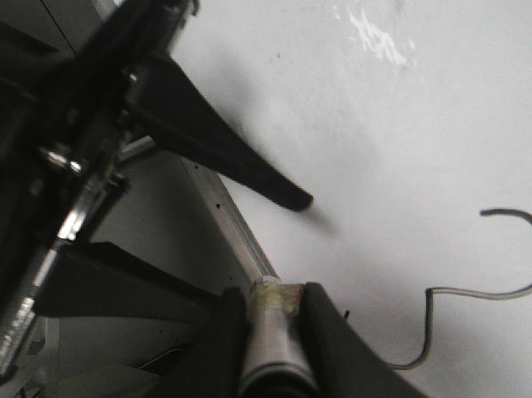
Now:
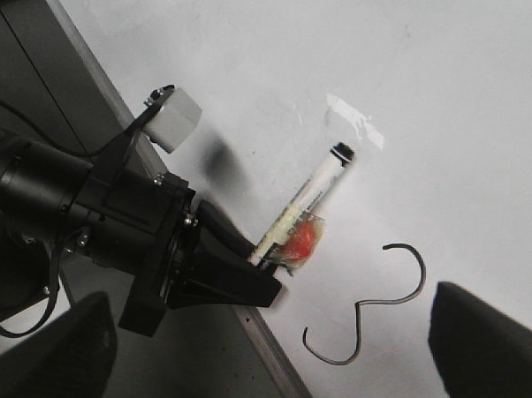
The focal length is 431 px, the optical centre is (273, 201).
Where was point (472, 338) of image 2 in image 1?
on the gripper
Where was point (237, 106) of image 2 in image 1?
out of view
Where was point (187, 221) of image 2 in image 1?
moved
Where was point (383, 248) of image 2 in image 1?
[483, 213]
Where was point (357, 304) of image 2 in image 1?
[430, 290]
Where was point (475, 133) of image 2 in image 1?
out of view
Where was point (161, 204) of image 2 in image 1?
moved
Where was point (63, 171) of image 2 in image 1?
moved
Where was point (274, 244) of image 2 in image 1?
moved
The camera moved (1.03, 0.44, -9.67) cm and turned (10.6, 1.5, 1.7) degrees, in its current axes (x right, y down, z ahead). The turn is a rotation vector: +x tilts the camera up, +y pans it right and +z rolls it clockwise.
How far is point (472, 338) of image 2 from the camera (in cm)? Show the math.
Same point in image 1: it moves with the camera, so can't triangulate
Depth by eye ≈ 9.6 cm
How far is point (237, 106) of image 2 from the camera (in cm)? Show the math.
Same point in image 1: out of view, so can't triangulate
Depth by eye ≈ 36.3 cm
